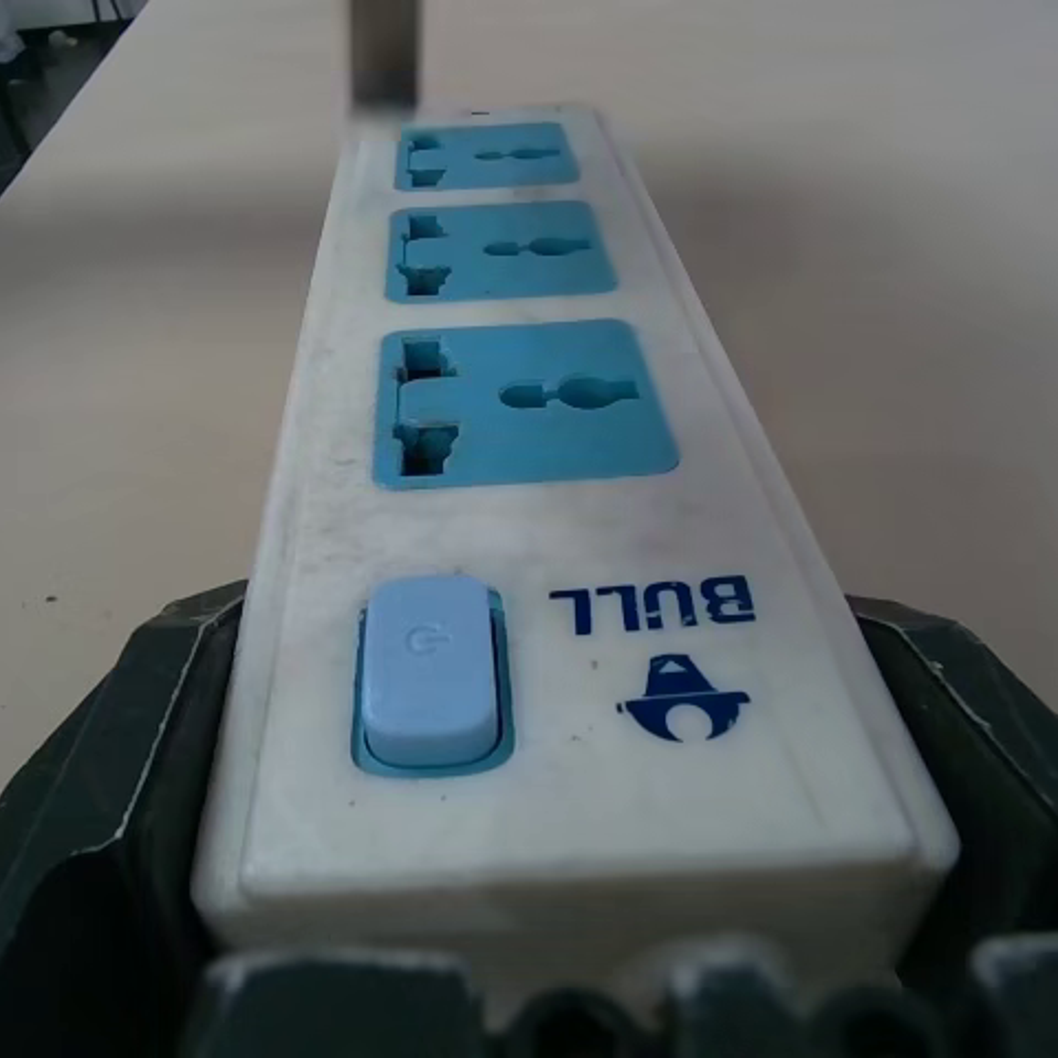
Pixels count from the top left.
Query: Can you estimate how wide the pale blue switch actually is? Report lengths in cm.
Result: 1.0 cm
